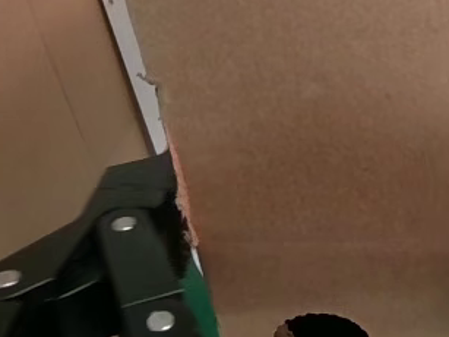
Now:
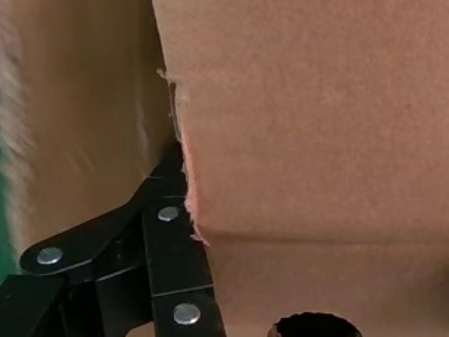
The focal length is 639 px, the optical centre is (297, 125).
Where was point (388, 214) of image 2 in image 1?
moved
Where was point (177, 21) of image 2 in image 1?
moved
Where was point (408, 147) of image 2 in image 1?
moved
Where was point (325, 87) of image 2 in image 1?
moved
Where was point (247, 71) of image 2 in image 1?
moved
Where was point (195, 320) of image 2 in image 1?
on the gripper
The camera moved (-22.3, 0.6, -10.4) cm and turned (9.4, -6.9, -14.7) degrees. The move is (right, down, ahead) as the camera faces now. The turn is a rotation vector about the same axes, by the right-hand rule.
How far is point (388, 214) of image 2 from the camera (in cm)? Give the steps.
Same point in image 1: it moved, so can't triangulate
Estimated depth ≈ 11.7 cm
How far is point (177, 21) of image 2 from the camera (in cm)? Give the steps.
Same point in image 1: it moved, so can't triangulate
Estimated depth ≈ 10.1 cm
